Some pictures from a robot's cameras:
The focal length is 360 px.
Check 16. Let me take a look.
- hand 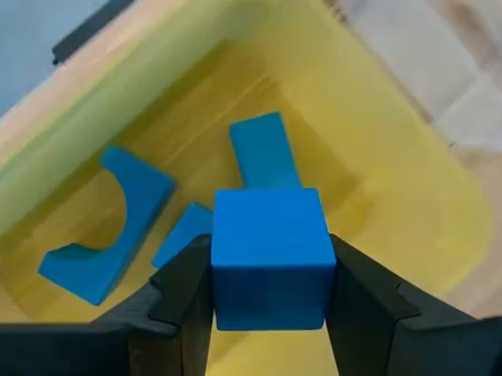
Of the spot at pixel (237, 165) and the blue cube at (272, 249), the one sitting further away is the spot at pixel (237, 165).
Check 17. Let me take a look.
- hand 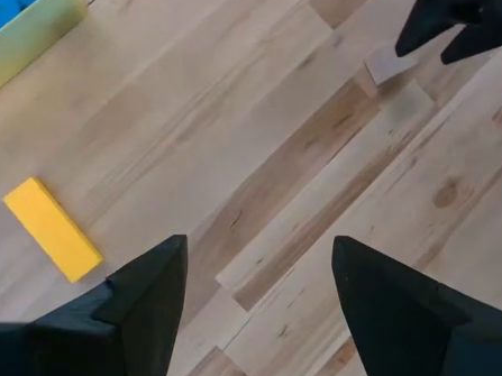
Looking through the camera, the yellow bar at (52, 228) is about 287 mm away.
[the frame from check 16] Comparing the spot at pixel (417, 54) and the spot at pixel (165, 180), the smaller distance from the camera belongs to the spot at pixel (165, 180).
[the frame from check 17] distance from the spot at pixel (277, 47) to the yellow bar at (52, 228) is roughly 256 mm
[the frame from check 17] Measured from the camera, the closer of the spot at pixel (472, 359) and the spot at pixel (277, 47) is the spot at pixel (472, 359).
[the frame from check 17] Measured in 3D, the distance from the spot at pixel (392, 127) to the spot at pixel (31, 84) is 334 mm.
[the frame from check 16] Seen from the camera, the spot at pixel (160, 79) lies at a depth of 151 mm.
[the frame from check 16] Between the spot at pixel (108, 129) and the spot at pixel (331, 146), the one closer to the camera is the spot at pixel (108, 129).
